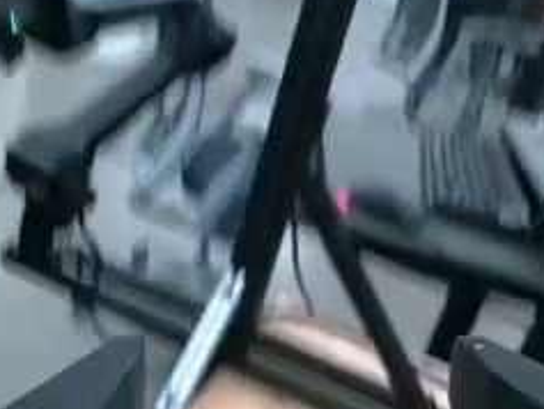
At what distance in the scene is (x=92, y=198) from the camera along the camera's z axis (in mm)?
805

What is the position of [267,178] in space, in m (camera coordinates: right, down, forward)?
(-0.005, -0.023, 0.678)

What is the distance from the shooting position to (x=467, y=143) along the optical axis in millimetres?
1424

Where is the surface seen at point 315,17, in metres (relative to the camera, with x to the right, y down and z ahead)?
(0.035, -0.154, 0.629)

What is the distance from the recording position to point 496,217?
1116 mm

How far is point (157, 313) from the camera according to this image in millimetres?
780

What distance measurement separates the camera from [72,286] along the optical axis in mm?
801

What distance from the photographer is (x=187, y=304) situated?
81.2 centimetres

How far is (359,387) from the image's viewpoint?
0.764 m

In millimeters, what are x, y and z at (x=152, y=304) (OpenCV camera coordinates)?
(-130, 108, 795)

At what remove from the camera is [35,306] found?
216.8cm

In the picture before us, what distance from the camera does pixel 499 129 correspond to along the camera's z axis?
154.5 cm
